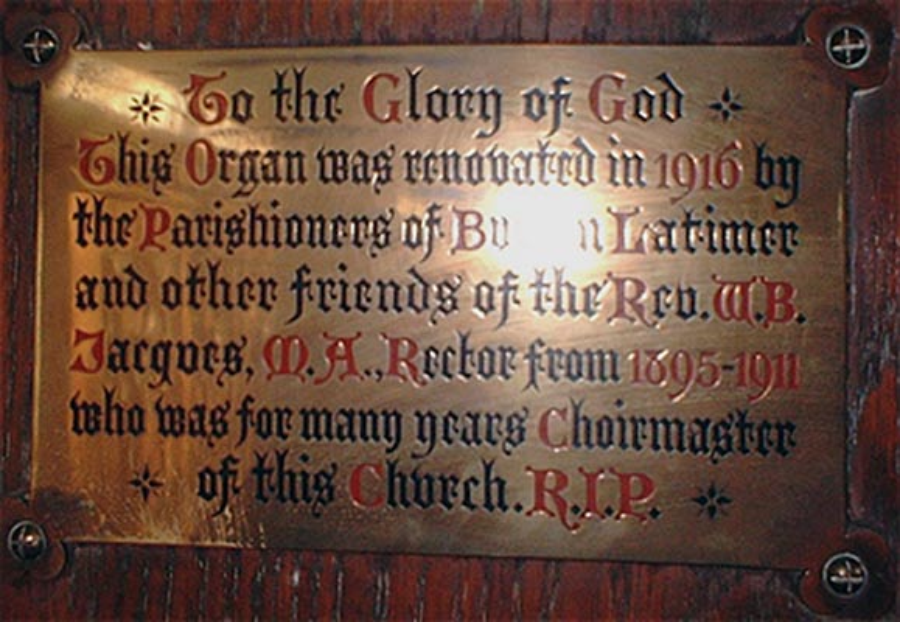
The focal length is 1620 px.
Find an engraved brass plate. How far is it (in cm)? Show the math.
Position in the image: (443, 302)
Edges: (39, 296), (841, 308)
Apparent span = sqrt((841 - 39)^2 + (308 - 296)^2) = 802 px
Physical span ≈ 24.5 cm
Depth = focal length * physical span / apparent span = 1620 * 24.5 / 802 = 49.5 cm
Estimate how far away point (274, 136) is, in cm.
50.4
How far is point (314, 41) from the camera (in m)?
0.506
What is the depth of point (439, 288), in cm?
49.7
